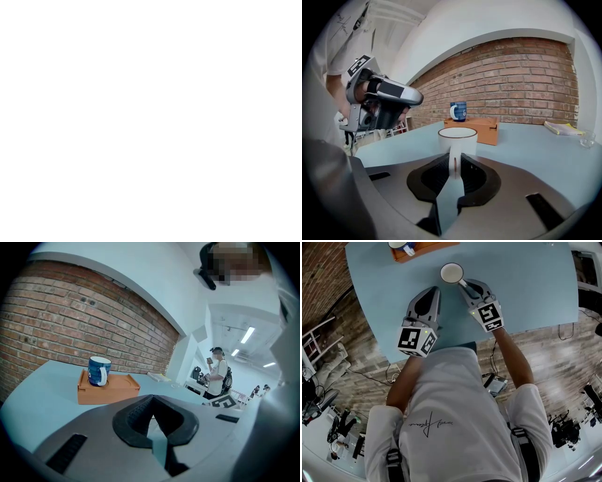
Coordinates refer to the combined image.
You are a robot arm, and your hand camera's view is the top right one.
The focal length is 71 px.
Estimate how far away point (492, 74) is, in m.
0.451
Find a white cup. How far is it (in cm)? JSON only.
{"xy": [457, 140], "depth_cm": 11.4}
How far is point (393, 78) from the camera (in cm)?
160.5
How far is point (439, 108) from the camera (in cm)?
86.7
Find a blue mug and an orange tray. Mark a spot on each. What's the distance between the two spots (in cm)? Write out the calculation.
Blue mug: at (457, 112), depth ≈ 30.1 cm
Orange tray: at (482, 130), depth ≈ 24.0 cm
Gap across the image ≈ 11.0 cm
Depth gap = 30.1 − 24.0 = 6.1 cm
Straight-line distance = √(gap across the image² + depth gap²) = √(11.0² + 6.1²) = 12.6 cm
